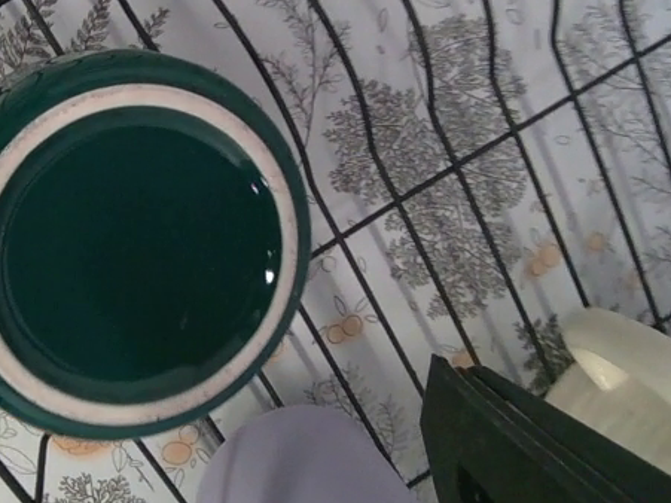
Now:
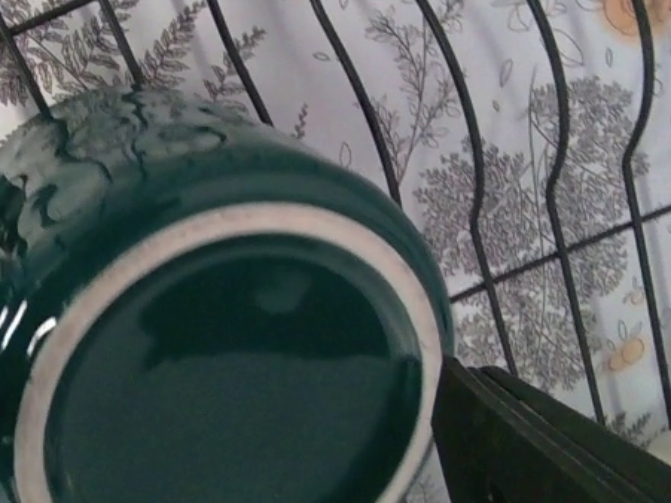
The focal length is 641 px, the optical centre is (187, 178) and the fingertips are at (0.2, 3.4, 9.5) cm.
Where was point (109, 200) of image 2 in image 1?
[11, 97]
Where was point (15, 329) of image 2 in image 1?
out of view
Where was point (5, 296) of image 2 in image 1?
out of view
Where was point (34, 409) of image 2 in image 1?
out of view
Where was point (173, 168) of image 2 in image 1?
[61, 69]
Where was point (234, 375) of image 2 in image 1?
[125, 221]
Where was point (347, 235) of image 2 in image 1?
[191, 104]
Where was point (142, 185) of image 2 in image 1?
[36, 83]
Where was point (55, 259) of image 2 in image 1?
out of view
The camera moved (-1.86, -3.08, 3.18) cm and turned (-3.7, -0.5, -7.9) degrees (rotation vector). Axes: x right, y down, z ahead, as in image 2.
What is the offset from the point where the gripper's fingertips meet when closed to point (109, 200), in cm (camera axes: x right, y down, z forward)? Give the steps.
Same point in image 1: (11, 97)
Lens distortion: small
With the camera's turn undone = (11, 97) rotated by (3.7, 0.5, 7.9) degrees = (31, 32)
Shift in y = 32 - 200 = -168 px
Pixels from centre = 32 - 178 = -146 px
Depth = (focal length · move down - pixels from centre · move ahead) / shift = (641 · (-3.08) - (-146) · 3.18) / (-168) = (-1974.28 - (-464.28)) / (-168) = -1510 / (-168) = 9.0 cm
Right of the camera = (x - centre x) · depth / focal length = (109 - 187) · 9.0 / 641 = -1.1 cm
Down from the camera = (y - centre y) · depth / focal length = (200 - 178) · 9.0 / 641 = 0.3 cm
Offset = (right, down, depth) - fingertips = (-1.1, 0.3, 9.0) - (0.2, 3.4, 9.5) = (-1.3, -3.1, -0.5) cm
Between the fingers? no
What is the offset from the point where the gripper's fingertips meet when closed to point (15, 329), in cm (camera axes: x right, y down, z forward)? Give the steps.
Same point in image 1: out of view, so can't triangulate
Depth ≈ 8.5 cm
Right of the camera = (x - centre x) · depth / focal length = (15 - 187) · 8.5 / 641 = -2.3 cm
Down from the camera = (y - centre y) · depth / focal length = (329 - 178) · 8.5 / 641 = 2.0 cm
Offset = (right, down, depth) - fingertips = (-2.3, 2.0, 8.5) - (0.2, 3.4, 9.5) = (-2.5, -1.4, -1.0) cm
Between the fingers? maybe
